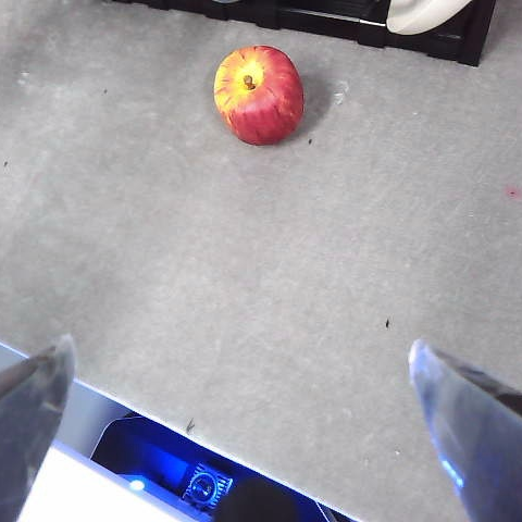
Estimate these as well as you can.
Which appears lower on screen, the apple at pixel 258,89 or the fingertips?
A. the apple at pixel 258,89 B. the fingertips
B.

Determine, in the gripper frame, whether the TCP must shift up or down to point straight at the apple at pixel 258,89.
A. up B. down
A.

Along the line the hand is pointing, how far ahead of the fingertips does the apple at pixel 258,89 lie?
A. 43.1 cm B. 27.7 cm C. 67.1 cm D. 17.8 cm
B.

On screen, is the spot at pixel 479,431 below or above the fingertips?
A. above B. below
B.

